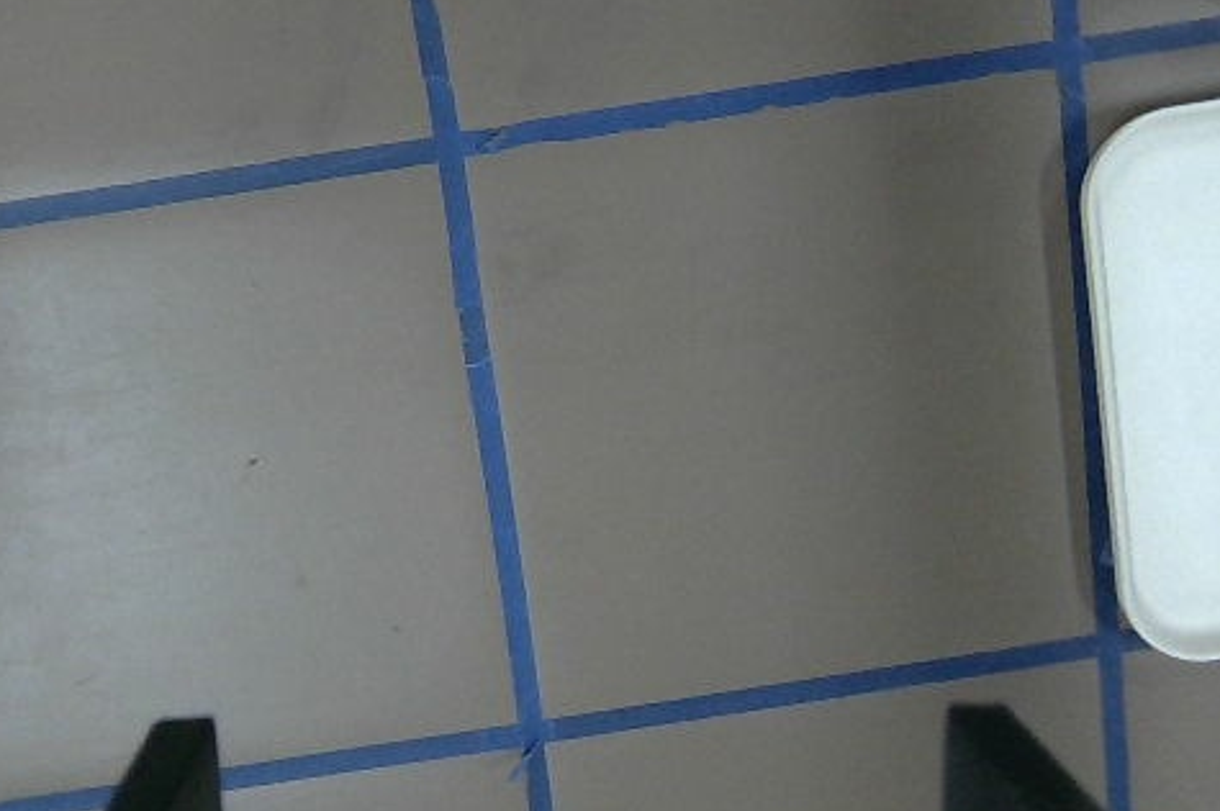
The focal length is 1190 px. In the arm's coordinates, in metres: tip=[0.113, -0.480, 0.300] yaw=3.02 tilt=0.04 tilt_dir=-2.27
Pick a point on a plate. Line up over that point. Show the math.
Plate: pixel (1190, 206)
Spot straight below the gripper: (502, 394)
Gap right in the picture ~ 0.269 m
Gap up in the picture ~ 0.066 m
Picture right, in the arm's axes = (cos(yaw), sin(yaw)) = (cos(3.02), sin(3.02)) = (-0.993, 0.121)
Picture up, in the arm's axes = (-sin(yaw), cos(yaw)) = (-0.121, -0.993)
Move = gap right * picture right + gap up * picture up = 0.269 * (-0.993, 0.121) + 0.066 * (-0.121, -0.993) = (-0.275, -0.033) m
New position = tip + move = (0.113, -0.480) + (-0.275, -0.033) = (-0.162, -0.513) m
Length of the move = sqrt((-0.275)**2 + (-0.033)**2) = 0.277 m
Lined up before moving (within 0.02 m)? 0.277 >= 0.02, so no
